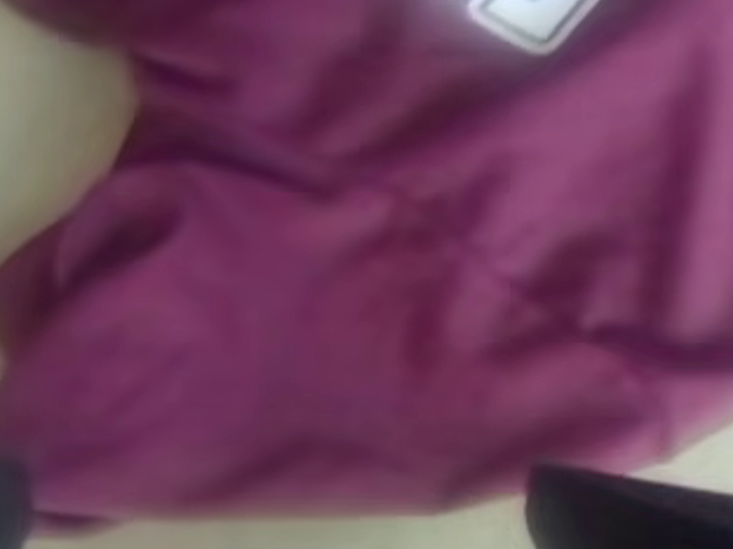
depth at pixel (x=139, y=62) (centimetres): 24.7
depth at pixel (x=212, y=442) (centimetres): 21.7
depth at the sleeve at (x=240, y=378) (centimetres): 22.1
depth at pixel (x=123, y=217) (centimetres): 22.7
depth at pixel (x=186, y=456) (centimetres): 21.7
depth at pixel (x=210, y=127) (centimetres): 23.5
